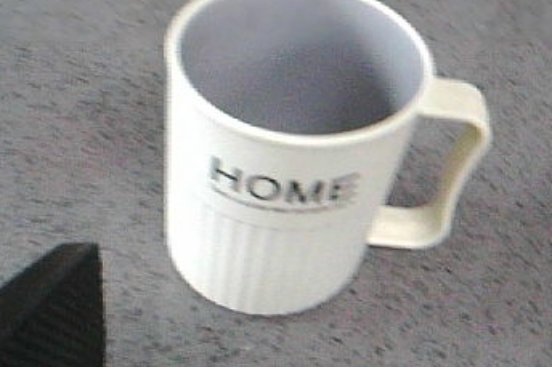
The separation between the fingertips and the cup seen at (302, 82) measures 7.6in.
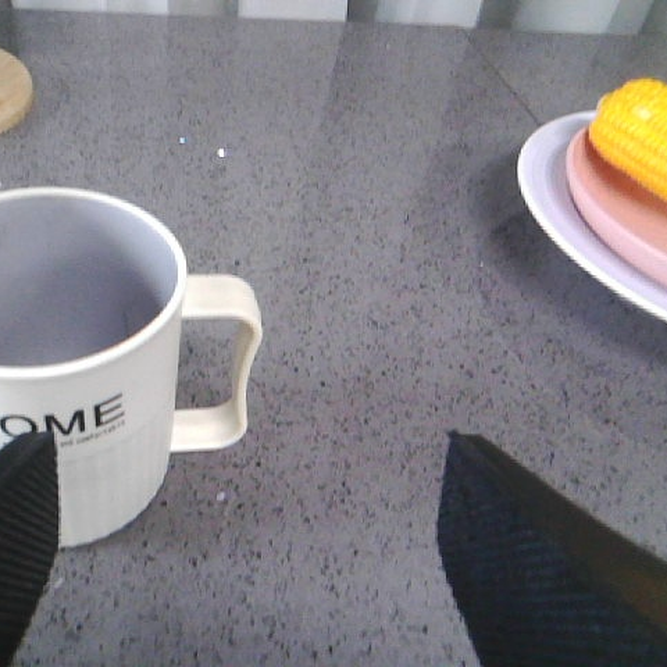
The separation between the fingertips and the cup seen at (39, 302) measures 6.5in.
